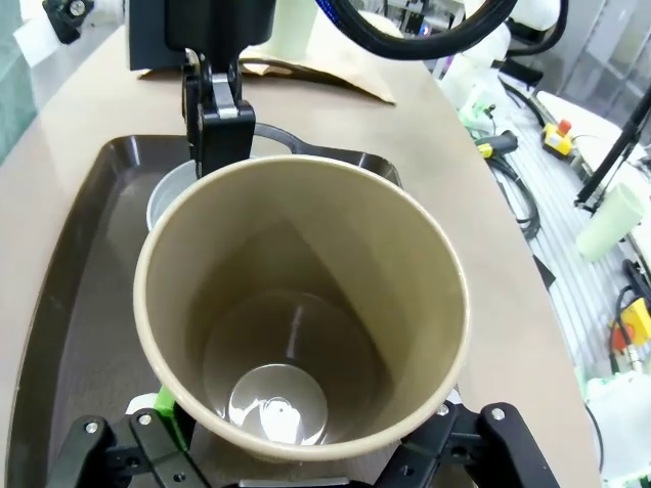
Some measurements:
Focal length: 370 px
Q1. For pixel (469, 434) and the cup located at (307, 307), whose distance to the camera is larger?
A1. the cup located at (307, 307)

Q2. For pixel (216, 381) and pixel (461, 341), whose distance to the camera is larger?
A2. pixel (216, 381)

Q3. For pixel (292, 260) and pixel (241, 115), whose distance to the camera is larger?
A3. pixel (241, 115)

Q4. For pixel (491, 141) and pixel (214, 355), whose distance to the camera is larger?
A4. pixel (491, 141)

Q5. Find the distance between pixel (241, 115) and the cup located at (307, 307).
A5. approx. 10.7cm

